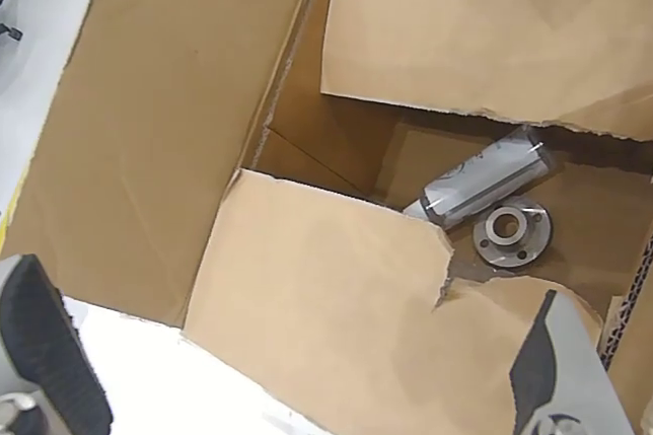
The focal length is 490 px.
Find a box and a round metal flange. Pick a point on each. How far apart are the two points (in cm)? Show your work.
Box: at (277, 65), depth ≈ 31.3 cm
Round metal flange: at (515, 232), depth ≈ 36.9 cm
Offset in the image plane ≈ 20.7 cm
Depth offset = 36.9 − 31.3 = 5.6 cm
Total distance = √(offset in the image plane² + depth offset²) = √(20.7² + 5.6²) = 21.4 cm
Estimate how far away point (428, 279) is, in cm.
23.5
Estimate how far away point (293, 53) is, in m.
0.314
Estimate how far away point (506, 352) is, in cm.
21.2
